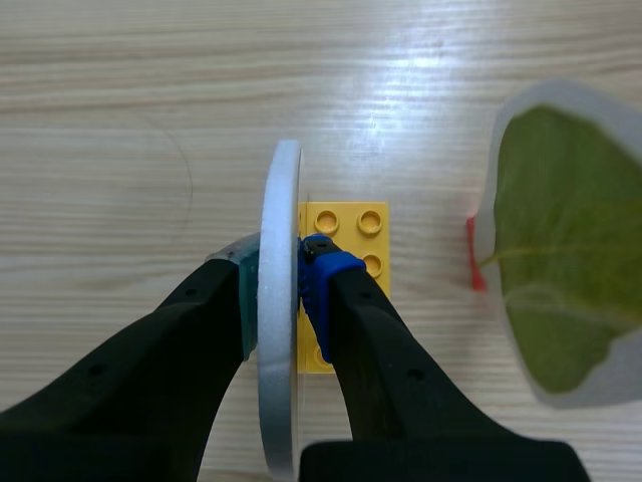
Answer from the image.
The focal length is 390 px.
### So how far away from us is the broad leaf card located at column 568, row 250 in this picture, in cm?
Approximately 9.8 cm.

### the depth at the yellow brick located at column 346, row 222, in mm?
Estimated at 175 mm.

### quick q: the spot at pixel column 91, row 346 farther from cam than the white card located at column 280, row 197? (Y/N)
Y.

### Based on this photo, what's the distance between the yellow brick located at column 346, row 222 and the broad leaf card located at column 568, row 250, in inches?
Around 3.7 in.

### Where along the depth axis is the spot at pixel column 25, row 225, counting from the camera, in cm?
Close to 18.9 cm.

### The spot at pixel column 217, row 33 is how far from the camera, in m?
Somewhere near 0.191 m.

